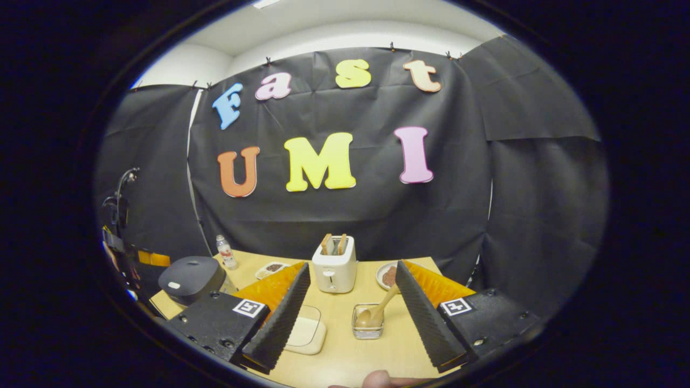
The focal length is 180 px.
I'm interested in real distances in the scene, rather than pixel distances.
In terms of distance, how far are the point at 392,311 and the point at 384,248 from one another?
17.13 inches

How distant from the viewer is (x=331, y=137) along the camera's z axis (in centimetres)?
80.9

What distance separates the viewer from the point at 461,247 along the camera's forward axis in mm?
767

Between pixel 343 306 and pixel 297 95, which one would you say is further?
pixel 297 95

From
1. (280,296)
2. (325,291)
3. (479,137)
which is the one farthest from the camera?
(479,137)

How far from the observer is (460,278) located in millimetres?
786

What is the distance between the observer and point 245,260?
0.725m

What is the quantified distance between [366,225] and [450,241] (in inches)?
18.59

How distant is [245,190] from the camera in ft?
2.761

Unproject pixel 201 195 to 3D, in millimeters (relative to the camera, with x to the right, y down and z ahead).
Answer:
(-954, -21, 824)

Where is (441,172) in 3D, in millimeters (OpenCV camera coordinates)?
(459, -141, 745)

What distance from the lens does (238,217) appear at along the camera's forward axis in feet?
2.809

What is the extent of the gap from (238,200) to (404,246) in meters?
0.951

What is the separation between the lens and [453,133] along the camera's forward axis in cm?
71.3

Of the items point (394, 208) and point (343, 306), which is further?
point (394, 208)

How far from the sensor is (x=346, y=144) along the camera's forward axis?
2.640 ft

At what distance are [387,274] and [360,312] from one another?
0.886ft

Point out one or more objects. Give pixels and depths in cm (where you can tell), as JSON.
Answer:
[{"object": "toaster", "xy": [335, 264], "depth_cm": 48.2}, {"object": "rice cooker", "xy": [191, 277]}, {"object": "spoon", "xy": [381, 307], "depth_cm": 32.1}]
